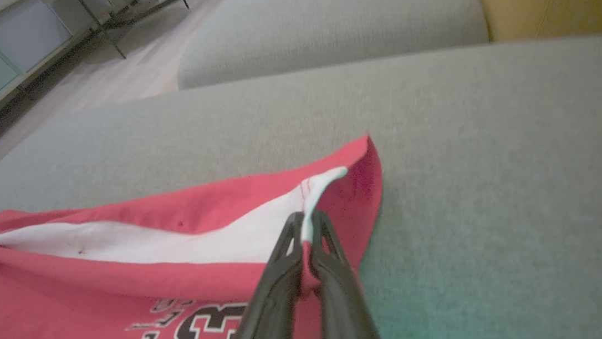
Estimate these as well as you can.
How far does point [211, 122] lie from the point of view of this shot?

11.2 inches.

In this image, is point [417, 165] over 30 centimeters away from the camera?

no

